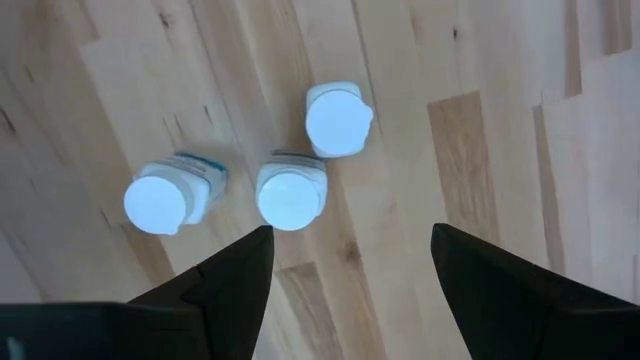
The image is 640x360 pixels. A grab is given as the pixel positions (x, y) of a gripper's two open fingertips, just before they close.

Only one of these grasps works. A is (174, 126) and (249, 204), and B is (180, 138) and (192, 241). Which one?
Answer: B

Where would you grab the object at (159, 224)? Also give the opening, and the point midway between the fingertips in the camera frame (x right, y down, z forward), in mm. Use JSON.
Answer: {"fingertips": [[143, 148], [210, 231]], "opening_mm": 75, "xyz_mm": [-105, 5, 233]}

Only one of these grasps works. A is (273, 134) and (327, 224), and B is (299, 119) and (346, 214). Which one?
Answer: A

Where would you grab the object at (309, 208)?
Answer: [[244, 176], [335, 197]]

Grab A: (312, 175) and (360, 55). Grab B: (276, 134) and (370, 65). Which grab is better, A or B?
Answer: B

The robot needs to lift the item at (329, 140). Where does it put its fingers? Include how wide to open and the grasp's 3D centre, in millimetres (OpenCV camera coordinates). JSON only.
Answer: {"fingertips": [[272, 125], [398, 109]], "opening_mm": 87, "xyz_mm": [8, -45, 222]}

